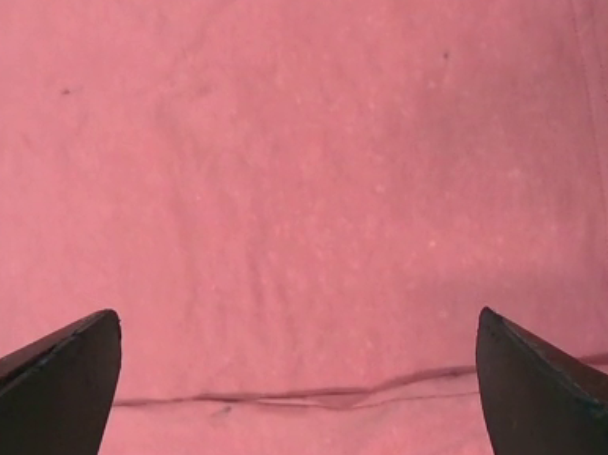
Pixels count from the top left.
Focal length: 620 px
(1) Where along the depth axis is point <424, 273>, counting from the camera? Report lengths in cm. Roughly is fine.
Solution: ~26 centimeters
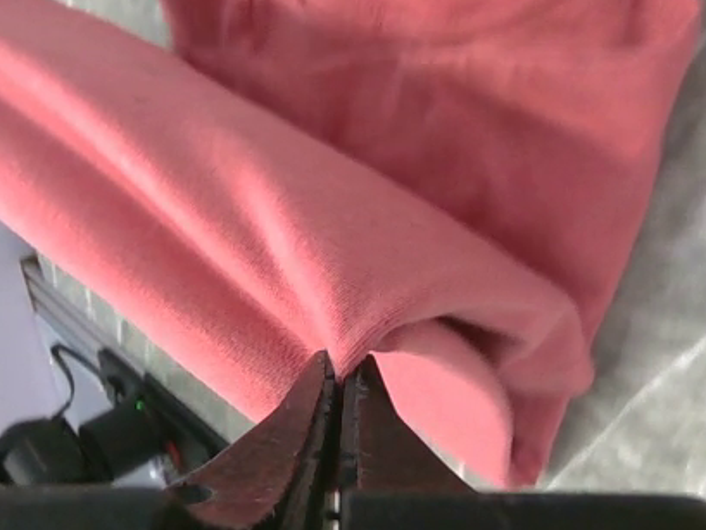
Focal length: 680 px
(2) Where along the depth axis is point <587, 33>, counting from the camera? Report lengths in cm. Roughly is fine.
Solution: ~21 centimeters
